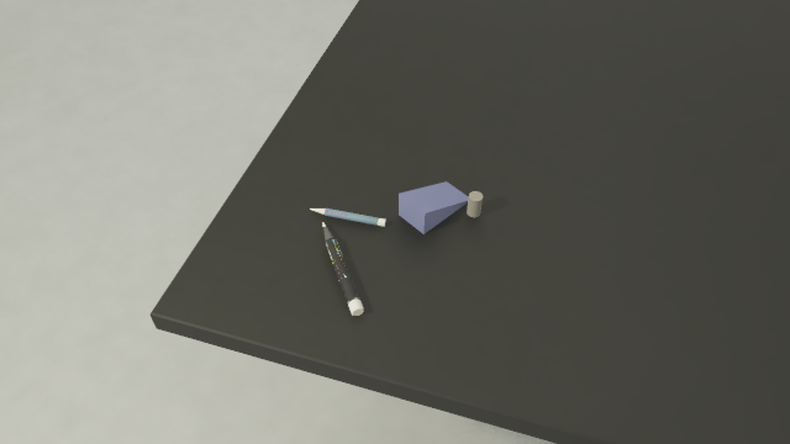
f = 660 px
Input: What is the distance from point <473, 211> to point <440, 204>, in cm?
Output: 4 centimetres
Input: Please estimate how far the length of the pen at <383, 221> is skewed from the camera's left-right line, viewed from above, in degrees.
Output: 14 degrees
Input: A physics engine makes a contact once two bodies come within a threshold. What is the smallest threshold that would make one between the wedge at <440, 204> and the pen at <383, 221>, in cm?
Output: 2 centimetres
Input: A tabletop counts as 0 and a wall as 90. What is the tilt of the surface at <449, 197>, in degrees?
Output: 24 degrees
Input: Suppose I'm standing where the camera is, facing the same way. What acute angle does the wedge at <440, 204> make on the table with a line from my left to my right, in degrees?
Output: 43 degrees
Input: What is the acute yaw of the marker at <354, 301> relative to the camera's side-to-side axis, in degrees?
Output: 70 degrees
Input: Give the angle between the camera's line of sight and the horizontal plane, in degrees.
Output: 48 degrees
